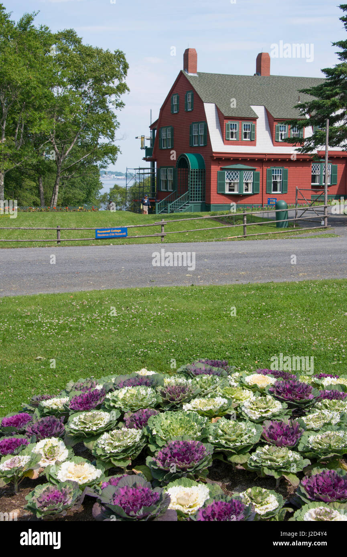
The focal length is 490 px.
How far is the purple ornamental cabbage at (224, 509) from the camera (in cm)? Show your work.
Opposite edges: (196, 513), (246, 513)
Actual span ~ 28.1 cm
Span in the image = 246 - 196 = 50 px
Distance from the camera = focal length * actual span / span in the image = 490 * 28.1 / 50 = 275.4 cm
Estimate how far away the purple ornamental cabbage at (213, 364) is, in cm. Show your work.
Opposite edges: (198, 359), (229, 368)
Actual span ~ 33.6 cm
Span in the image = sqrt((229 - 198)**2 + (368 - 359)**2) = 32 px
Distance from the camera = focal length * actual span / span in the image = 490 * 33.6 / 32 = 514.5 cm
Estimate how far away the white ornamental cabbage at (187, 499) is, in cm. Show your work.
Opposite edges: (166, 492), (208, 492)
Actual span ~ 25.9 cm
Span in the image = 208 - 166 = 42 px
Distance from the camera = focal length * actual span / span in the image = 490 * 25.9 / 42 = 302.2 cm
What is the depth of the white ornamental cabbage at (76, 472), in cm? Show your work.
Opposite edges: (57, 470), (101, 474)
Actual span ~ 29.0 cm
Span in the image = sqrt((101 - 57)**2 + (474 - 470)**2) = 44 px
Distance from the camera = focal length * actual span / span in the image = 490 * 29.0 / 44 = 323.0 cm
